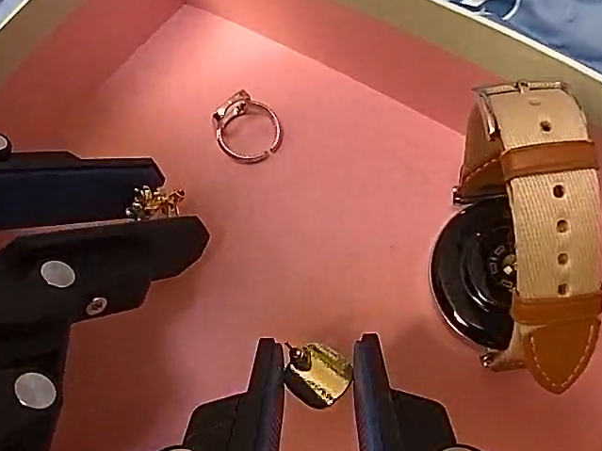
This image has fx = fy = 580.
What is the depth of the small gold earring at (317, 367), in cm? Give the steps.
True span: about 1.6 cm
Edges: (317, 344), (317, 409)
Apparent span = 409 - 344 = 65 px
Depth = focal length * true span / apparent span = 580 * 1.6 / 65 = 14.3 cm
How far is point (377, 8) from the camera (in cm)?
14.0
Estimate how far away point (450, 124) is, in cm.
16.2
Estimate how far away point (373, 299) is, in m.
0.146
